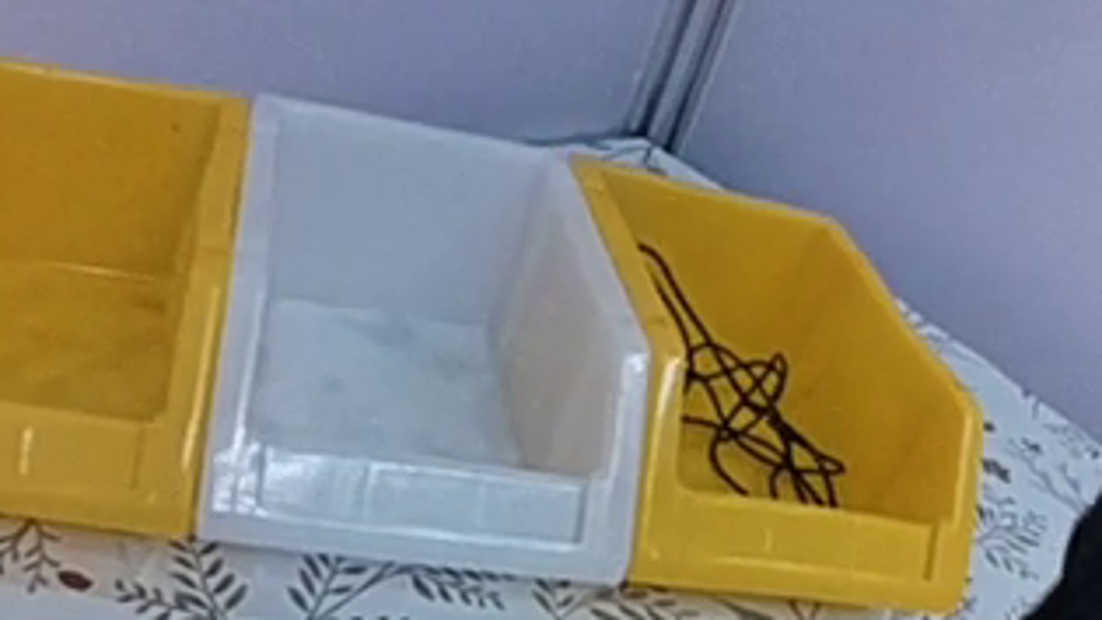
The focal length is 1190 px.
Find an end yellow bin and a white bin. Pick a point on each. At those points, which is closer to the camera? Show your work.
End yellow bin: pixel (8, 267), depth: about 40.0 cm
White bin: pixel (435, 355), depth: about 44.5 cm
Comparison: 40.0 < 44.5
Closer: end yellow bin
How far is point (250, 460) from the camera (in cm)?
30.0
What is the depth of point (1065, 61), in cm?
60.2
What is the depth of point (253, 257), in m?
0.314
